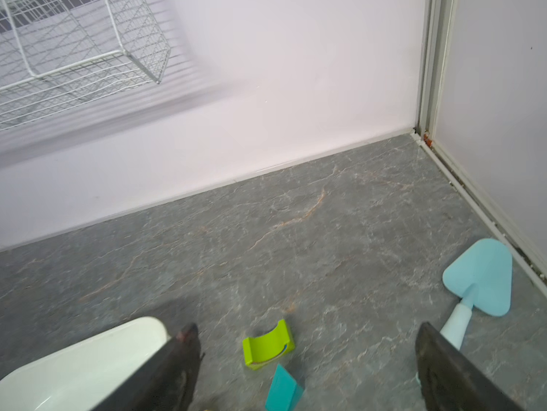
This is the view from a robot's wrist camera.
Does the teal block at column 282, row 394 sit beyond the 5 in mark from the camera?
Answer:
Yes
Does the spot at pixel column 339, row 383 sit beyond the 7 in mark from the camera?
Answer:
Yes
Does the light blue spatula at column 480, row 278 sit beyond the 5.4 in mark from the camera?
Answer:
Yes
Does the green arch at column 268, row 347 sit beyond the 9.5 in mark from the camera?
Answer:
Yes
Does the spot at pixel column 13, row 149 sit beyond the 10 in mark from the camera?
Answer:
Yes
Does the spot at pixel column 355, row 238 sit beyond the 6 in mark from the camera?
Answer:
Yes
